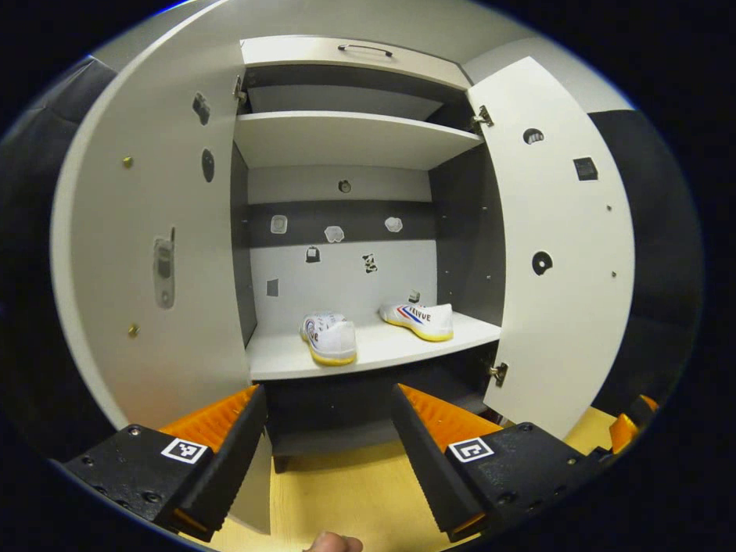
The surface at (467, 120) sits 0.419 metres from the camera.
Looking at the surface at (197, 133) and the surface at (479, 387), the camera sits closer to the surface at (197, 133).
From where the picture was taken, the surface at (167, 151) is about 0.107 metres away.
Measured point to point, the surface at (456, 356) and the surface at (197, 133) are 0.687 metres apart.
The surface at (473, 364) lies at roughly 0.512 metres from the camera.
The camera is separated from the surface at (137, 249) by 0.087 metres.
